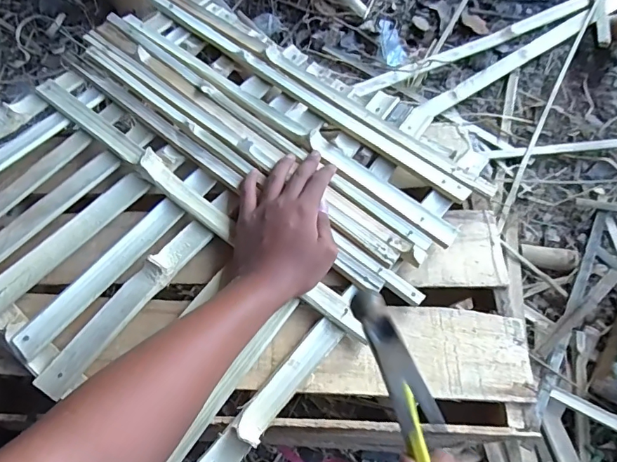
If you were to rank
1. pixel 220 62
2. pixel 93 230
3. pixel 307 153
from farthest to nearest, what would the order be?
pixel 220 62, pixel 307 153, pixel 93 230

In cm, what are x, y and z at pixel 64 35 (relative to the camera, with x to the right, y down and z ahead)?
(-56.7, -45.3, 102.8)

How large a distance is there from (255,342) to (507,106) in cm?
83.3

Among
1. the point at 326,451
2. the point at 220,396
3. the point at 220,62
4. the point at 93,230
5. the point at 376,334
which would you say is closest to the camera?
the point at 376,334

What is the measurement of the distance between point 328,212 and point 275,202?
0.060 m

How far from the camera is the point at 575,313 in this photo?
822mm

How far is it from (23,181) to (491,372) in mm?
543

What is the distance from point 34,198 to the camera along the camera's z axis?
49.4cm

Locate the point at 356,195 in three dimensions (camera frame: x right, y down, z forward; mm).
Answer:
(50, -38, 530)

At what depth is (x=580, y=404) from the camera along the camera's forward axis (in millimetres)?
788

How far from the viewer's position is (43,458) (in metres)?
0.247

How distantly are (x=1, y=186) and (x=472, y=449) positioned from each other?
0.753m

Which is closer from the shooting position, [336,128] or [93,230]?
[93,230]

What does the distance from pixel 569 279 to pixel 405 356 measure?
2.406 ft

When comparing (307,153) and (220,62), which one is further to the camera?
(220,62)

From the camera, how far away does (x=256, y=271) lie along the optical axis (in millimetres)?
444

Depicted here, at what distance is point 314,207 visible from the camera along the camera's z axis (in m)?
0.487

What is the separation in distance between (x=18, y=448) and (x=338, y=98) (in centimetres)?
50.1

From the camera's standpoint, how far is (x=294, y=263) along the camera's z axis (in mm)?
449

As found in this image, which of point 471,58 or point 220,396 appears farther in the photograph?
point 471,58

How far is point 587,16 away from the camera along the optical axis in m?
1.101

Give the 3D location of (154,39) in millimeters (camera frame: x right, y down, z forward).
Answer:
(-211, -259, 618)

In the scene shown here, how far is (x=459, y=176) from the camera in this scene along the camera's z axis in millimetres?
543
